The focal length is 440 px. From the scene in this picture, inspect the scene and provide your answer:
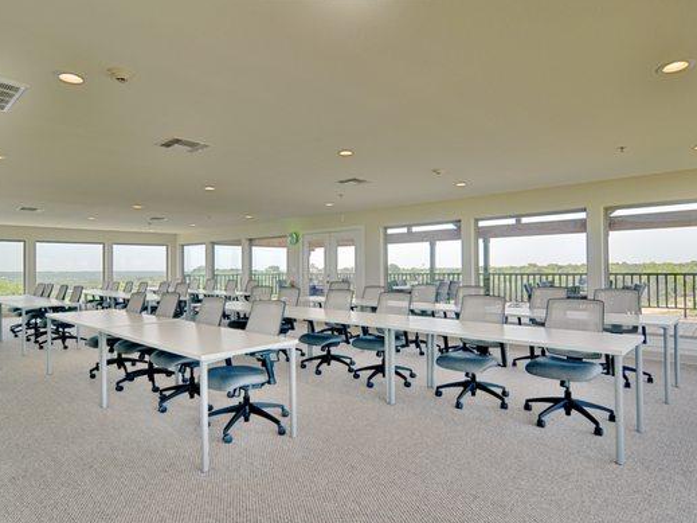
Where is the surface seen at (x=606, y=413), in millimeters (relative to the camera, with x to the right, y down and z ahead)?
(2093, 1232, 3549)

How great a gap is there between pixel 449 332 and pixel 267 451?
1.65 m

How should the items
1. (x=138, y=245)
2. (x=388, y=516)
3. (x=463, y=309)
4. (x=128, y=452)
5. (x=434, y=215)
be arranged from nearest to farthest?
1. (x=388, y=516)
2. (x=128, y=452)
3. (x=463, y=309)
4. (x=434, y=215)
5. (x=138, y=245)

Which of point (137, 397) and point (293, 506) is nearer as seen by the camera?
point (293, 506)

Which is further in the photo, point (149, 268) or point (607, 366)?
point (149, 268)

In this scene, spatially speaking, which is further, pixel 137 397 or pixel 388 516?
pixel 137 397

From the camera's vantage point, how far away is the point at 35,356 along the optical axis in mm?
5975

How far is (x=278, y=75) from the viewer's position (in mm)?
2744

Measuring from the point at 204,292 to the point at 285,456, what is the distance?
7120mm

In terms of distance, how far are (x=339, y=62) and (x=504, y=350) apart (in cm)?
347

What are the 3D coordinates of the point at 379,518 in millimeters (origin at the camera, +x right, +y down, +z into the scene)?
(151, 1247, 2128)

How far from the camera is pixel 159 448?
294 cm

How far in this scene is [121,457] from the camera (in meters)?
2.80

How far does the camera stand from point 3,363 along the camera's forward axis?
5.56 meters

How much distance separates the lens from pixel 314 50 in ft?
7.94

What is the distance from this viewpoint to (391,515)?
215 centimetres

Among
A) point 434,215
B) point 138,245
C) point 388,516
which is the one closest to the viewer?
point 388,516

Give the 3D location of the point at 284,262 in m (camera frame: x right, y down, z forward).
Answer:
(-1.61, 0.04, 11.03)

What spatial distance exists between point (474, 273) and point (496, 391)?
3770mm

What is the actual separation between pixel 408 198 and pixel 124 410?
211 inches

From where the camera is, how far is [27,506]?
2.25 meters

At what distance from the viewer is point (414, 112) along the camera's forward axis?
3392mm

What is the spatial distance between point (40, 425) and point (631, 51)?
4.70 metres
